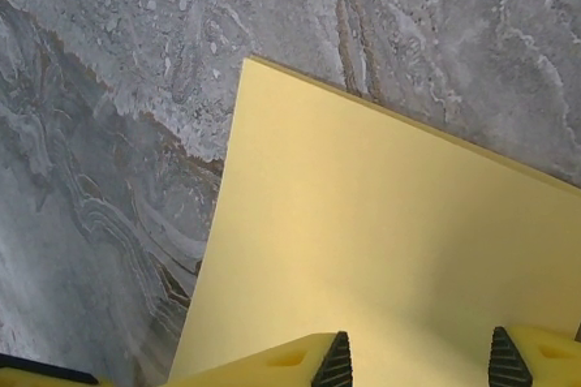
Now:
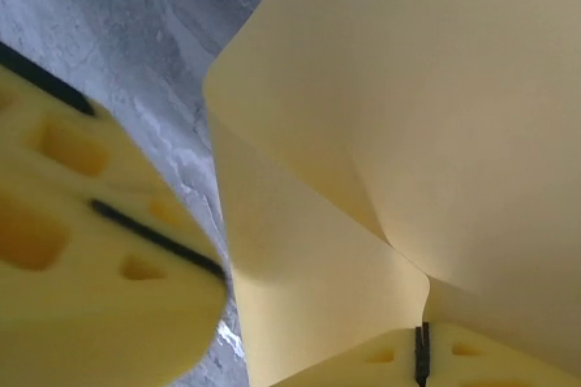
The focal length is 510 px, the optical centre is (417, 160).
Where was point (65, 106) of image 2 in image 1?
moved
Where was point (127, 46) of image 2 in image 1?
[106, 357]
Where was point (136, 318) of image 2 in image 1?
out of view
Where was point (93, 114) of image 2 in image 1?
moved
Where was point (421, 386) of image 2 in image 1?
on the gripper
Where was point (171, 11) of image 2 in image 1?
[130, 335]
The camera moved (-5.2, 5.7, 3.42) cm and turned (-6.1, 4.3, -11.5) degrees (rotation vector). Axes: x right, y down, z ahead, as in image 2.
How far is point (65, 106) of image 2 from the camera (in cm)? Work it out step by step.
In image 1: it moved, so can't triangulate
Estimated depth ≈ 7.8 cm
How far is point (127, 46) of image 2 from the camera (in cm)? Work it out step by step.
In image 1: (106, 357)
Lens distortion: small
With the camera's turn undone = (106, 357) rotated by (6.1, -4.3, 11.5) degrees = (32, 235)
Disparity in y = 235 − 46 = 189 px
Pixels from centre = 235 − 160 = 75 px
Depth = (focal length × move down − pixels from centre × move ahead) ÷ disparity = (510 × 5.7 − 75 × 3.42) ÷ 189 = (2907 − 256.5) ÷ 189 = 2650.5 ÷ 189 = 14.0 cm
